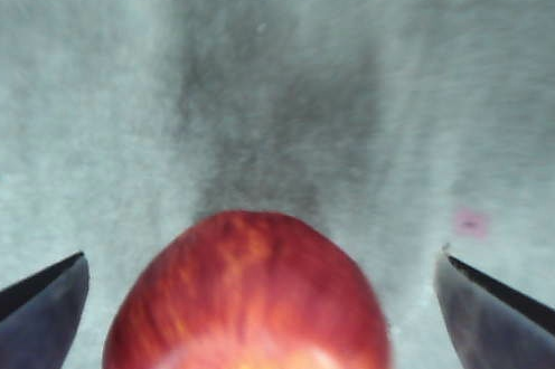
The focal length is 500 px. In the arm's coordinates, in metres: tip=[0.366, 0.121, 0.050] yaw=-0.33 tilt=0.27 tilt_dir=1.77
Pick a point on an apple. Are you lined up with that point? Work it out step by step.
Apple: pixel (246, 332)
Where the gripper would land: (268, 266)
Error right in the picture ≈ -0.001 m
Error up in the picture ≈ -0.003 m
Picture right, in the arm's axes = (cos(yaw), sin(yaw)) = (cos(-0.33), sin(-0.33)) = (0.946, -0.324)
Picture up, in the arm's axes = (-sin(yaw), cos(yaw)) = (0.324, 0.946)
Move = error right * picture right + error up * picture up = -0.001 * (0.946, -0.324) + (-0.003) * (0.324, 0.946) = (-0.002, -0.003) m
Goal = tip + move = (0.366, 0.121) + (-0.002, -0.003) = (0.364, 0.118) m
Distance to move = sqrt((-0.002)^2 + (-0.003)^2) = 0.004 m
Lined up (within 0.02 m)? 0.004 < 0.02, so yes
